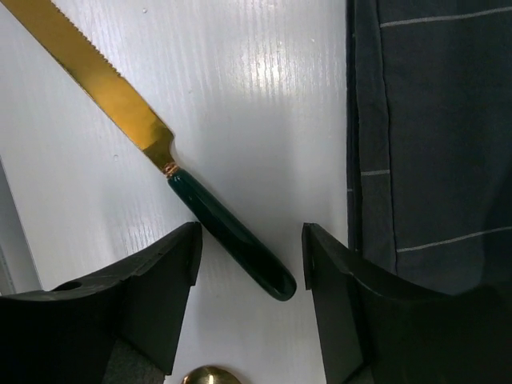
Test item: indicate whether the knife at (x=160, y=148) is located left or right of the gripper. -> left
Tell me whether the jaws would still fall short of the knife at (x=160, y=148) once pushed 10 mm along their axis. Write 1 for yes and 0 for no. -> 1
